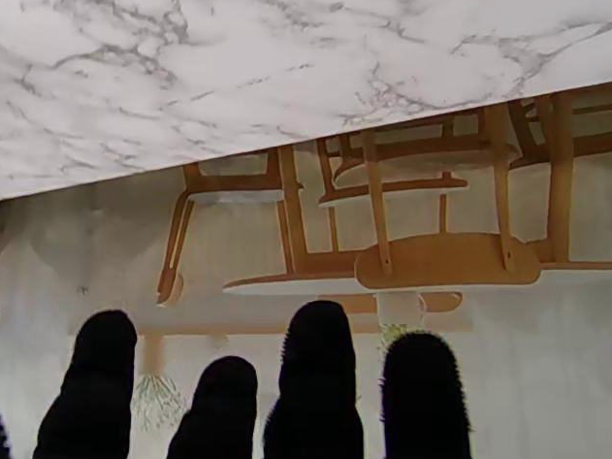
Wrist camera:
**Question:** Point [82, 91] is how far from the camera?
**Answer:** 344 millimeters

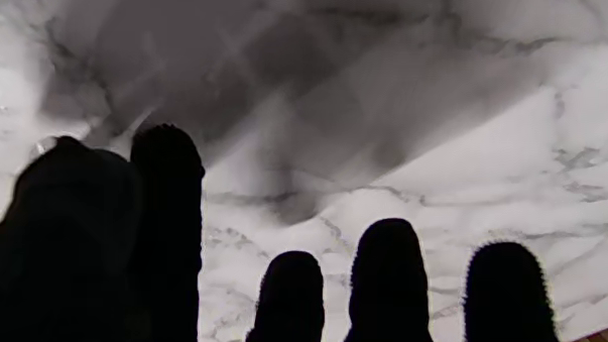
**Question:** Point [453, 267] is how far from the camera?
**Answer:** 254 millimeters

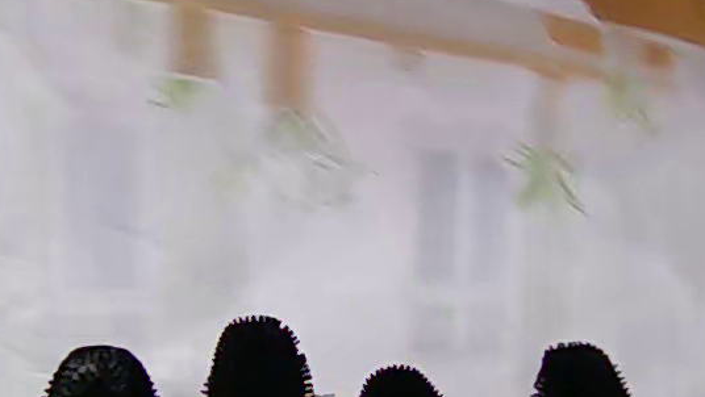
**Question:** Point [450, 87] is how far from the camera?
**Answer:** 525 millimeters

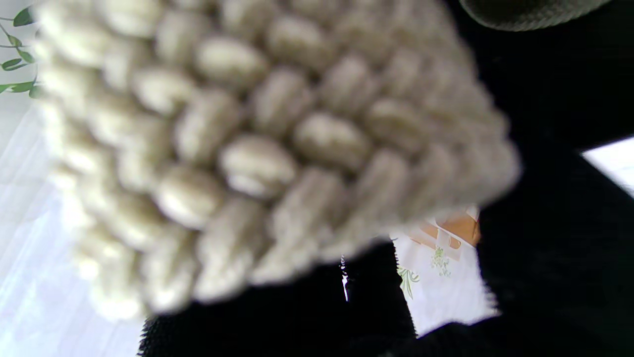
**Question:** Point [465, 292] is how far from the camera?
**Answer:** 607 millimeters

